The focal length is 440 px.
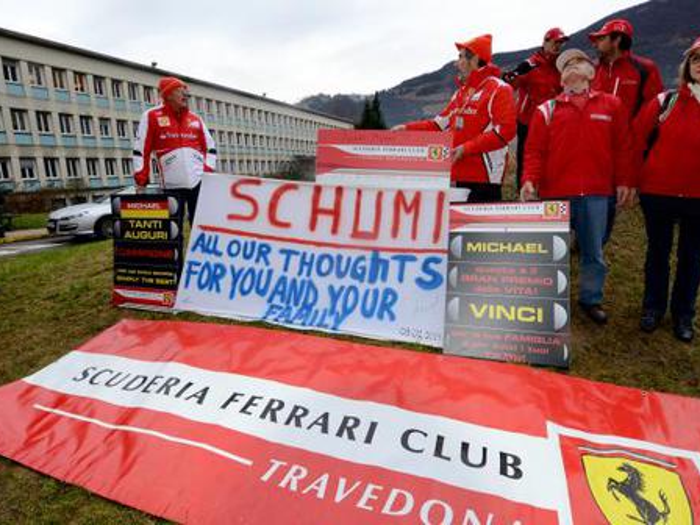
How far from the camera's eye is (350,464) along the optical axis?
1945 mm

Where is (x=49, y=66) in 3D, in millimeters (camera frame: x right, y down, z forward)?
(-21783, -14229, 32398)

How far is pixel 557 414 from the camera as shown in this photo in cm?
224

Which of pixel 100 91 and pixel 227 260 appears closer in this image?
pixel 227 260

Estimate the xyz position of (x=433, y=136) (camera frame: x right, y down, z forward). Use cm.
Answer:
(68, -102, 357)

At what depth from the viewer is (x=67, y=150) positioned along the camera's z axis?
1334 inches

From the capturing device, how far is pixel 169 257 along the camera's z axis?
13.2 feet

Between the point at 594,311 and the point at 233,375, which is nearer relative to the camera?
the point at 233,375

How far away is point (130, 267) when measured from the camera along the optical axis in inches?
166

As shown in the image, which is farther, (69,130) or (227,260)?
(69,130)

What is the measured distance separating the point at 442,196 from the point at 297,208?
1225 millimetres

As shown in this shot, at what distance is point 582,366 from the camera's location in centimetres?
289

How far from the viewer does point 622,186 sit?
3240 mm

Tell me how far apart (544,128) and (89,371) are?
3644 millimetres

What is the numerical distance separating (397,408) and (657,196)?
8.16 feet

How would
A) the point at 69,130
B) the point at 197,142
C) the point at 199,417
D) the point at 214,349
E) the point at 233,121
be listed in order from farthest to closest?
the point at 233,121 > the point at 69,130 > the point at 197,142 > the point at 214,349 > the point at 199,417

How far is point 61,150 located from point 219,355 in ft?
124

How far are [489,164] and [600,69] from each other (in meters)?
1.25

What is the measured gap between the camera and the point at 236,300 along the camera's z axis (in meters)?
3.80

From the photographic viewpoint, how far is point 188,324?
3.48m

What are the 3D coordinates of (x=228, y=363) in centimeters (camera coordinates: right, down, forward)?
(-77, 64, 282)

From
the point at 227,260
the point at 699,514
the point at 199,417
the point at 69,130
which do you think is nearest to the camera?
the point at 699,514

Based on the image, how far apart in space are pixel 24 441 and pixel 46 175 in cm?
3739
